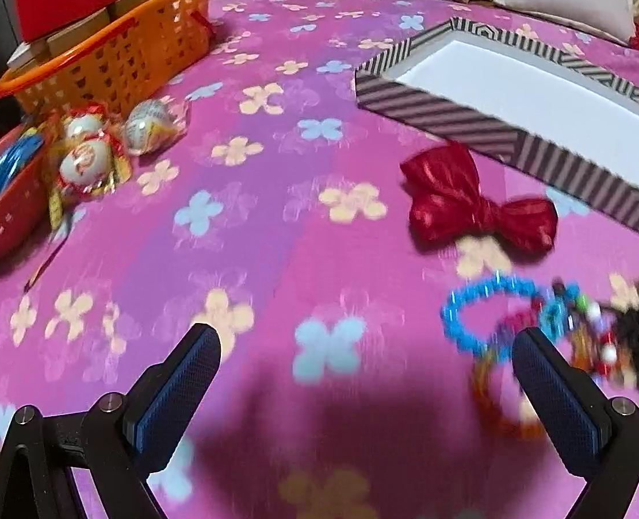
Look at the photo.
**Question:** I need to know: is point <493, 483> over 27 centimetres from the camera?
**Answer:** No

**Question:** depth from camera for point <351, 237>
Answer in a sentence.
**Answer:** It's roughly 21.6 centimetres from the lens.

**Question:** What's the z-distance of point <328, 1> from the camera? Answer in a sentence.
**Answer:** It's roughly 55.4 centimetres from the lens.

**Question:** Where along the depth axis is point <354, 318>, counting from the camera? Answer in a sentence.
**Answer:** It's roughly 18.5 centimetres from the lens.

**Question:** Which sits further from the lens, point <340, 446> or point <325, 368>? Answer in a sentence.
**Answer:** Point <325, 368> sits farther back.

